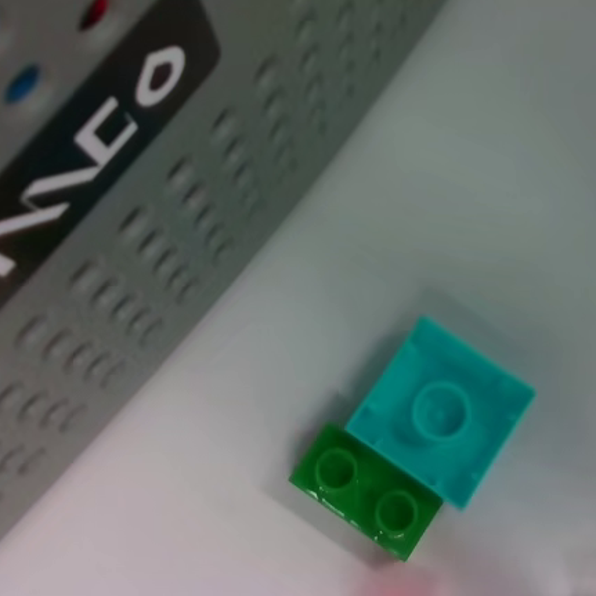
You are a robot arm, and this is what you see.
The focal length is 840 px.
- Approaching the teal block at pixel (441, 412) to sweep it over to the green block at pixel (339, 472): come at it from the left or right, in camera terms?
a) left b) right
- b
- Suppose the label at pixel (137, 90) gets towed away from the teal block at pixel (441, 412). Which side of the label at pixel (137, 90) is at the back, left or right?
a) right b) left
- a
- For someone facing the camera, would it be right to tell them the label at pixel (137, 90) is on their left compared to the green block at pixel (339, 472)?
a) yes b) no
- b
